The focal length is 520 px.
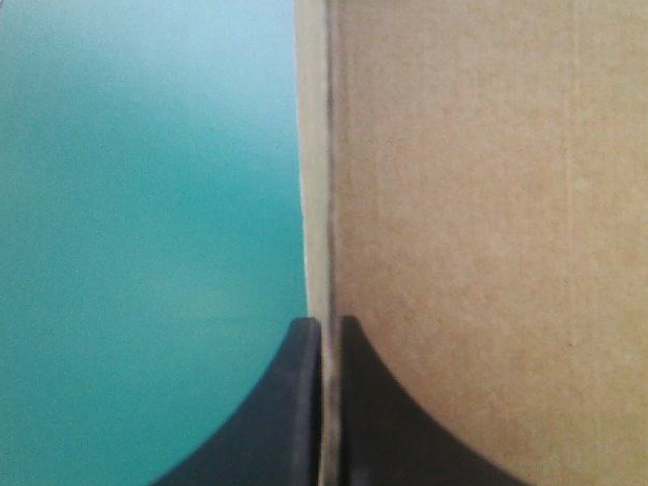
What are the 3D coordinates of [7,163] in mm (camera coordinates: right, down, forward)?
(-201, -51, 330)

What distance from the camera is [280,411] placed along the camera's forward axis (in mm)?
80

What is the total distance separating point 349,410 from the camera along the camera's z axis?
0.080m

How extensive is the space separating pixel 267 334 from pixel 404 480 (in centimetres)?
22.1

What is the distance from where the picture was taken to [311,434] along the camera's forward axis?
0.079 metres

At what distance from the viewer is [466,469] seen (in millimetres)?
64

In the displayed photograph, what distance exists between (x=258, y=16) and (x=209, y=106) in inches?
2.07

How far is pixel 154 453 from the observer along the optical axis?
1.046 ft

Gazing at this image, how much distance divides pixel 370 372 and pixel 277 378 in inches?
0.63

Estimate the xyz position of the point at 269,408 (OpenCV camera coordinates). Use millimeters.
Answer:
(-8, 25, 81)

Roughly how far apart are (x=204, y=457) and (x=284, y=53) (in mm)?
221

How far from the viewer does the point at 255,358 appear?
0.282 meters

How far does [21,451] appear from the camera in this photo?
0.360 metres

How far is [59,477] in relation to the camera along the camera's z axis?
0.350 meters

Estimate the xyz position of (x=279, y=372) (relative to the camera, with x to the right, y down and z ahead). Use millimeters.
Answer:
(-8, 23, 93)

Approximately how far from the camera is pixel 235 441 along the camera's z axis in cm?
7.2

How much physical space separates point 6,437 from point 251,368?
0.672 ft

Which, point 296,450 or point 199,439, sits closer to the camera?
point 296,450
